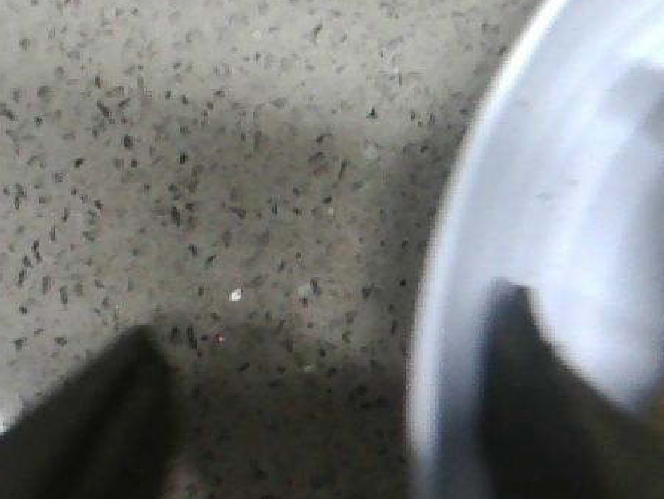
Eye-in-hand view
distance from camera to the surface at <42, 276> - 13.3 cm
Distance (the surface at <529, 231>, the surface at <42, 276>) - 8.9 cm
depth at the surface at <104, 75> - 13.9 cm
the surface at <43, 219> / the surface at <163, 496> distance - 5.3 cm
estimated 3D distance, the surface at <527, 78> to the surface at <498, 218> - 2.6 cm
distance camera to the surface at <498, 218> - 12.8 cm
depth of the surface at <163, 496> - 12.6 cm
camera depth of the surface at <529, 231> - 13.4 cm
